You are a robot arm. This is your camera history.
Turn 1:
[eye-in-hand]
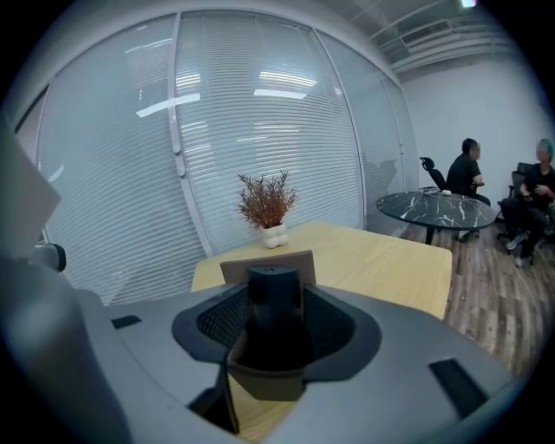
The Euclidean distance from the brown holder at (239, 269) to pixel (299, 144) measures seventy-one centimetres.
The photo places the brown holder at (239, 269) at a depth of ten centimetres.
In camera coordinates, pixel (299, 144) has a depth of sixty-three centimetres.
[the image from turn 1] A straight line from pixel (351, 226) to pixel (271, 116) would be eighty-eight centimetres long.
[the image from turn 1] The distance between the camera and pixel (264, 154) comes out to fifty-seven centimetres.
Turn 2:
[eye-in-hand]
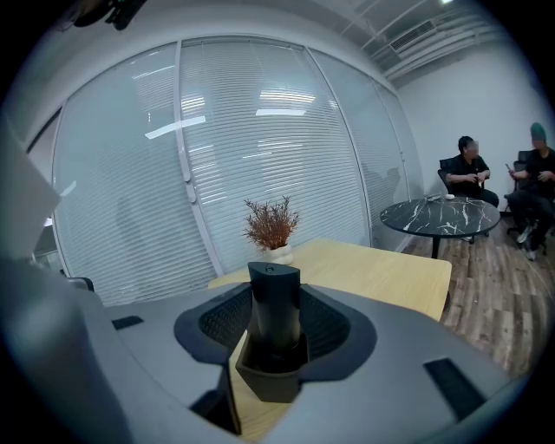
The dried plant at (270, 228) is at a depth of forty-seven centimetres.
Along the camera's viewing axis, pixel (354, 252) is forty-four centimetres out.
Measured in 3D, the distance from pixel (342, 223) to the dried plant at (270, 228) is fifty-seven centimetres.
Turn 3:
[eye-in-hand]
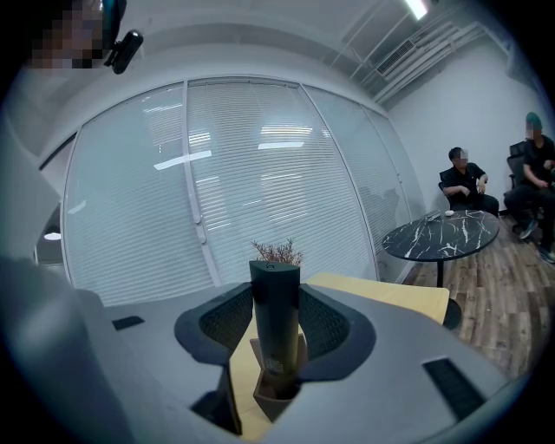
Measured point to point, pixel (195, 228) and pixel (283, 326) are sixty-four centimetres apart.
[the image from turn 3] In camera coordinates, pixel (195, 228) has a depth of fifty-eight centimetres.
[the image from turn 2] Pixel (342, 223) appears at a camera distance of eighty-two centimetres.
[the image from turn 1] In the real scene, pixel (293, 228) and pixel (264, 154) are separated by thirty-eight centimetres, point to point.
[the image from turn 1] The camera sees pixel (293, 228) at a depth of sixty-six centimetres.
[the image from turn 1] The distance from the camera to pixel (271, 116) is fifty-five centimetres.
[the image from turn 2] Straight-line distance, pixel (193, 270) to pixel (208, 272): seven centimetres.
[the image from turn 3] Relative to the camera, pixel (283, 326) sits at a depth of nine centimetres.
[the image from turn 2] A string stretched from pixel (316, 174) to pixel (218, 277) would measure seventy-six centimetres.
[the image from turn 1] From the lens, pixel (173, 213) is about forty-seven centimetres away.
